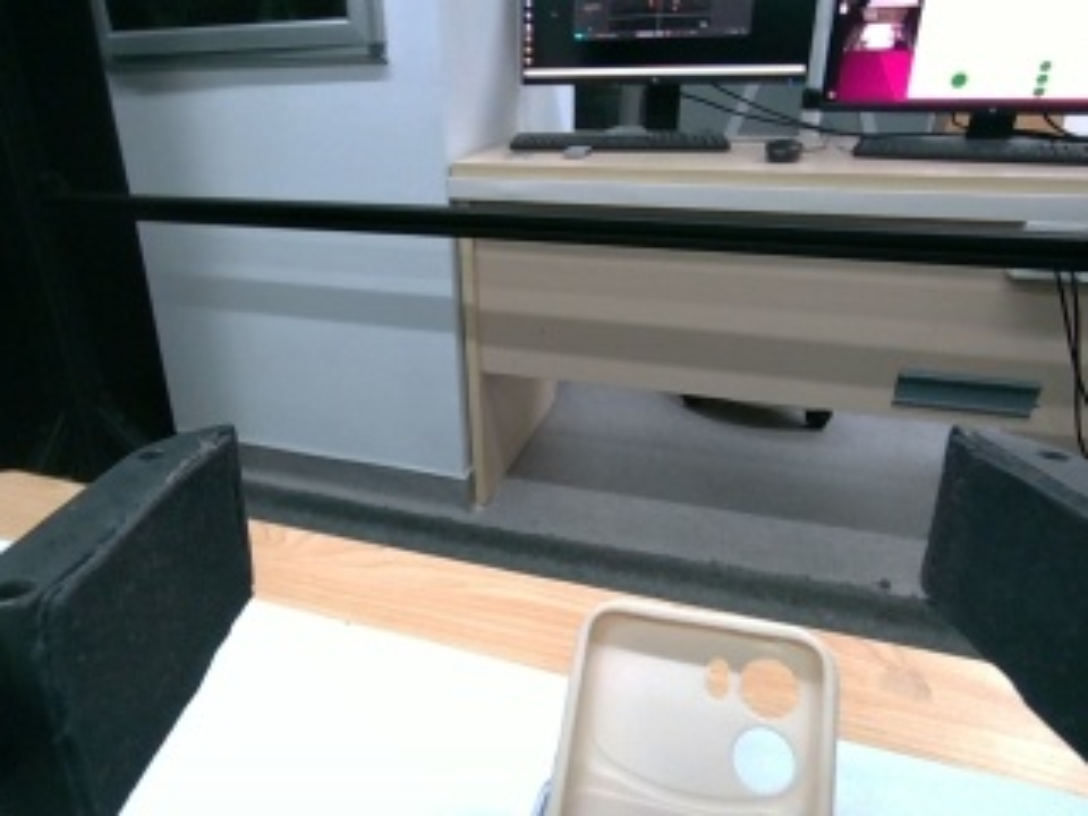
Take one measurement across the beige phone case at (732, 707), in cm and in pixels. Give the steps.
Physical span ≈ 8.2 cm
Endpoints: (566, 707), (838, 707)
Apparent span = 838 - 566 = 272 px
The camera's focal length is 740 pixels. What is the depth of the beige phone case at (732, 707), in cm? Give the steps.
Distance from the camera = focal length * physical span / apparent span = 740 * 8.2 / 272 = 22.3 cm
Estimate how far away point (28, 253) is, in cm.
132.1
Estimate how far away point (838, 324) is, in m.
1.257
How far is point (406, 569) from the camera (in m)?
0.490
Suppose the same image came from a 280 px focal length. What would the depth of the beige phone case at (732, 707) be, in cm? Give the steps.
Distance from the camera = focal length * physical span / apparent span = 280 * 8.2 / 272 = 8.4 cm
